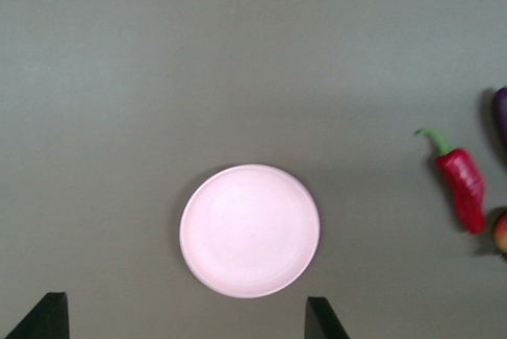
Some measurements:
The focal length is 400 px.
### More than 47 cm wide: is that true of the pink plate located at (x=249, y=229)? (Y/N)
N

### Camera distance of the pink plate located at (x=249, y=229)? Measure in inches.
It's roughly 23.5 in from the lens.

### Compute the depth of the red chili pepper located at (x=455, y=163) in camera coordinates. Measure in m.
Roughly 0.556 m from the viewpoint.

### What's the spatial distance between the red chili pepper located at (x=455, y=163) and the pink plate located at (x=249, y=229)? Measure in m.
Approximately 0.302 m.

